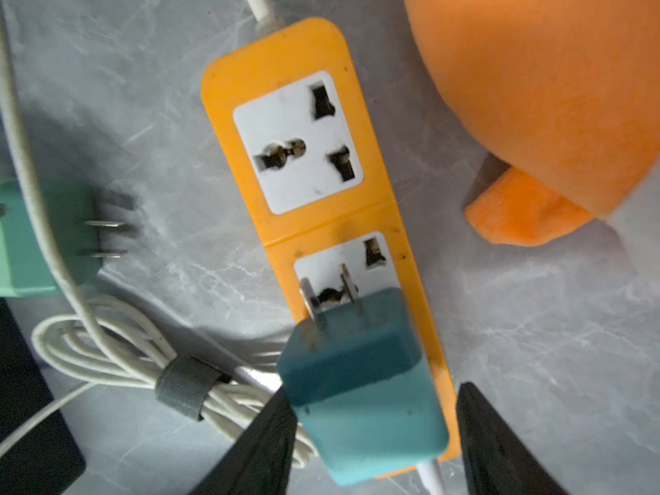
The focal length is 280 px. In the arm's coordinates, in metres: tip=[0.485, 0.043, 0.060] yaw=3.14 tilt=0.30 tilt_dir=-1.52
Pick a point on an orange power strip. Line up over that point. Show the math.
Orange power strip: at (277, 43)
Going straight down, the gripper lands at: (370, 398)
Error right in the image ≈ -0.029 m
Error up in the image ≈ 0.107 m
Image right, in the arm's axes = (cos(yaw), sin(yaw)) = (cos(3.14), sin(3.14)) = (-1.000, 0.002)
Image up, in the arm's axes = (-sin(yaw), cos(yaw)) = (-0.002, -1.000)
Move = error right * image right + error up * image up = -0.029 * (-1.000, 0.002) + 0.107 * (-0.002, -1.000) = (0.029, -0.107) m
New position = tip + move = (0.485, 0.043) + (0.029, -0.107) = (0.514, -0.064) m
Length of the move = sqrt(0.029^2 + (-0.107)^2) = 0.111 m
Lined up before the move (within 0.02 m)? 0.111 >= 0.02, so no
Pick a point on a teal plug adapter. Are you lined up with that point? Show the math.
Teal plug adapter: at (362, 372)
Going straight down, the gripper lands at: (370, 398)
Error right in the image ≈ -0.002 m
Error up in the image ≈ 0.020 m
Image right, in the arm's axes = (cos(yaw), sin(yaw)) = (cos(3.14), sin(3.14)) = (-1.000, 0.002)
Image up, in the arm's axes = (-sin(yaw), cos(yaw)) = (-0.002, -1.000)
Move = error right * image right + error up * image up = -0.002 * (-1.000, 0.002) + 0.020 * (-0.002, -1.000) = (0.002, -0.020) m
New position = tip + move = (0.485, 0.043) + (0.002, -0.020) = (0.487, 0.023) m
Length of the move = sqrt(0.002^2 + (-0.020)^2) = 0.02010 m
Lined up (within 0.02 m)? 0.02010 >= 0.02, so no
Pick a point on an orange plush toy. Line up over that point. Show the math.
Orange plush toy: at (561, 107)
Going straight down, the gripper lands at: (370, 398)
Error right in the image ≈ 0.047 m
Error up in the image ≈ 0.086 m
Image right, in the arm's axes = (cos(yaw), sin(yaw)) = (cos(3.14), sin(3.14)) = (-1.000, 0.002)
Image up, in the arm's axes = (-sin(yaw), cos(yaw)) = (-0.002, -1.000)
Move = error right * image right + error up * image up = 0.047 * (-1.000, 0.002) + 0.086 * (-0.002, -1.000) = (-0.047, -0.086) m
New position = tip + move = (0.485, 0.043) + (-0.047, -0.086) = (0.438, -0.043) m
Length of the move = sqrt((-0.047)^2 + (-0.086)^2) = 0.098 m
Lined up before the move (within 0.02 m)? 0.098 >= 0.02, so no
